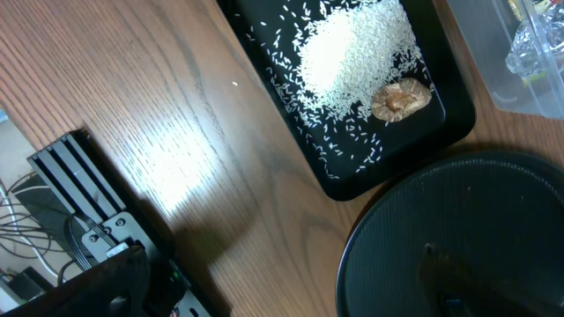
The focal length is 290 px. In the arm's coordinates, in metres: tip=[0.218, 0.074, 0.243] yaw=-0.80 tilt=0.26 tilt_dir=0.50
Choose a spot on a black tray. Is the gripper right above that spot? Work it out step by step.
Black tray: at (411, 137)
Going straight down, the gripper lands at: (267, 143)
Gap right in the picture ≈ 0.176 m
Gap up in the picture ≈ 0.009 m
Picture right, in the arm's axes = (cos(yaw), sin(yaw)) = (cos(-0.80), sin(-0.80)) = (0.697, -0.717)
Picture up, in the arm's axes = (-sin(yaw), cos(yaw)) = (0.717, 0.697)
Move = gap right × picture right + gap up × picture up = 0.176 × (0.697, -0.717) + 0.009 × (0.717, 0.697) = (0.129, -0.120) m
Goal = tip + move = (0.218, 0.074) + (0.129, -0.120) = (0.347, -0.046) m
Length of the move = √(0.129² + (-0.120)²) = 0.176 m
Lined up (within 0.02 m)? 0.176 ≥ 0.02, so no
